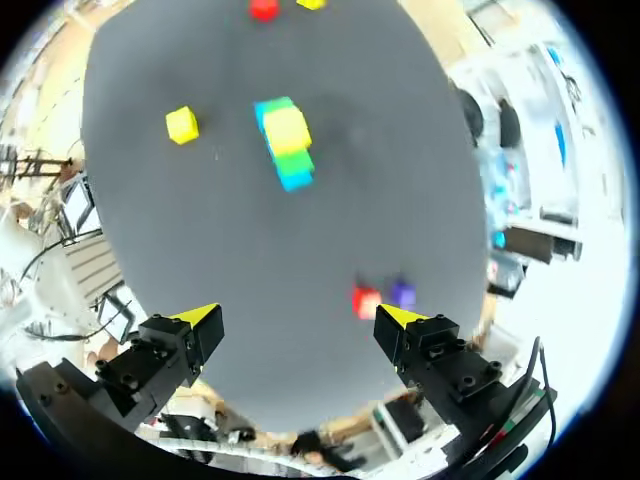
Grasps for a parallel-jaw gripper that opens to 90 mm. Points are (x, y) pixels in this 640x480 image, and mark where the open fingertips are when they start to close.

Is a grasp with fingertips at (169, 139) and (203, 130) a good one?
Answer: Yes

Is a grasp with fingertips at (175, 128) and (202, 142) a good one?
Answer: No

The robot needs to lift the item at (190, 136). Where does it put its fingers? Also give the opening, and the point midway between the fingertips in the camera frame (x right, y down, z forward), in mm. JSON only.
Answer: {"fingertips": [[167, 135], [204, 120]], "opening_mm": 54, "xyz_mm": [-151, -132, 211]}

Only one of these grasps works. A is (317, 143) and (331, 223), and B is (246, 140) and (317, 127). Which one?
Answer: B

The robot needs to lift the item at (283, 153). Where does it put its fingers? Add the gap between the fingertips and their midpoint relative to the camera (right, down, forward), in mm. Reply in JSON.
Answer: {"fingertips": [[260, 156], [312, 136]], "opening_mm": 55, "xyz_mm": [-18, -84, 191]}

